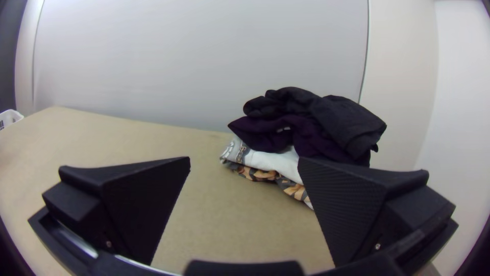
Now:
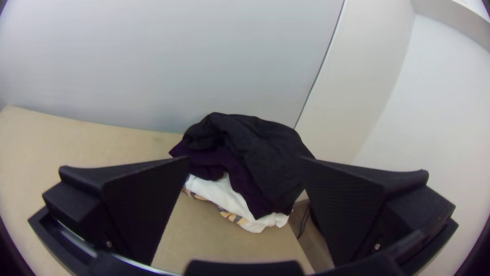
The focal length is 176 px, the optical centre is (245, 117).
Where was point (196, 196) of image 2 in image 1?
[256, 174]
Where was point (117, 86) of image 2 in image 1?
[174, 88]
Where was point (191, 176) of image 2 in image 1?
[250, 150]
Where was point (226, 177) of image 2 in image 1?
[291, 149]
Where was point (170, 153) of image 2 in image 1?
[228, 125]
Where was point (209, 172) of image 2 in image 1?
[272, 143]
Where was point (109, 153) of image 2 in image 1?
[160, 142]
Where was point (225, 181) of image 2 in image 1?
[291, 153]
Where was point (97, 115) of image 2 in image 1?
[150, 117]
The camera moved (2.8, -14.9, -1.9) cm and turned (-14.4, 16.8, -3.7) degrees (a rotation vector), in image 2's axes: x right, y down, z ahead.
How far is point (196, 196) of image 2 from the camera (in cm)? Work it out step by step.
Match in image 1: (256, 174)
Lens distortion: too large to triangulate
Depth by eye ≈ 34.5 cm
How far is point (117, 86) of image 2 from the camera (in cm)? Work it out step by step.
Match in image 1: (174, 88)
Lens distortion: too large to triangulate
Depth by eye ≈ 44.8 cm
